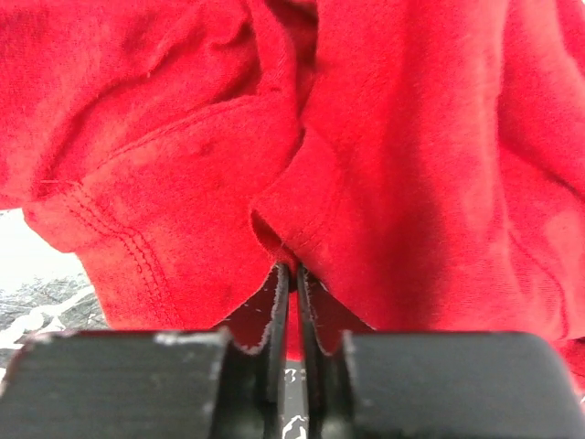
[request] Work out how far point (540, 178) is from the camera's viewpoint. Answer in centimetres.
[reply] 15.5 cm
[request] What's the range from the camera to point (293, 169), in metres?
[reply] 0.121 m
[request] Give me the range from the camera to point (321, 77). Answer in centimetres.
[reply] 12.5 cm
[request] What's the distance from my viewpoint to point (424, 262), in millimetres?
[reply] 125 mm
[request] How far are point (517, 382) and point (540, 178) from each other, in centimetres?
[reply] 15.5 cm
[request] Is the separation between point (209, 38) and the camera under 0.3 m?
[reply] yes
